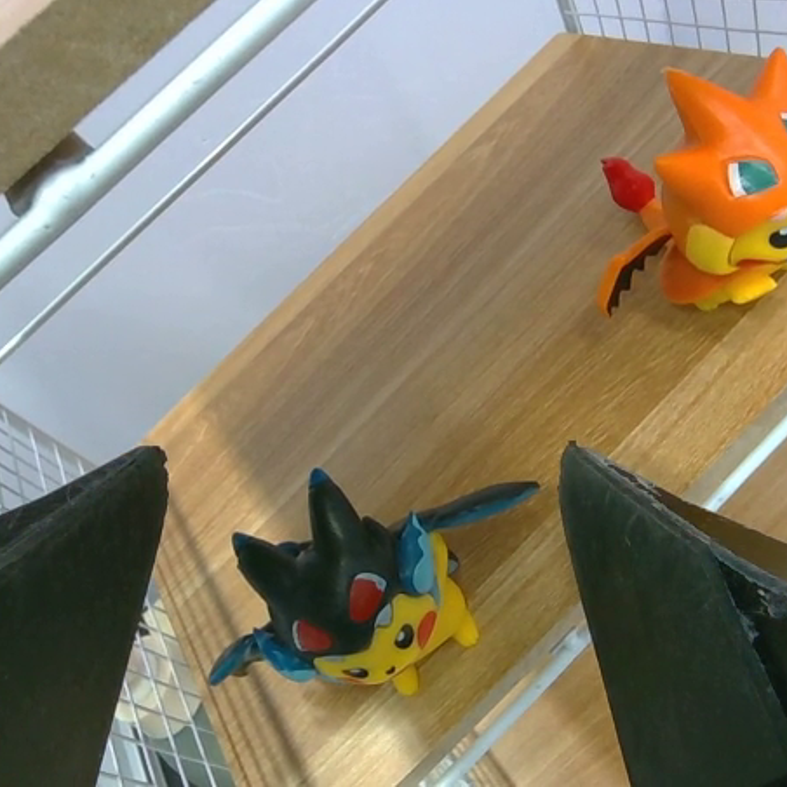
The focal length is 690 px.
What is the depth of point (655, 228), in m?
0.213
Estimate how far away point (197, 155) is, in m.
0.464
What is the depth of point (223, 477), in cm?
26.9
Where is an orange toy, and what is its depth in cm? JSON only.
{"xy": [733, 204], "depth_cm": 17.2}
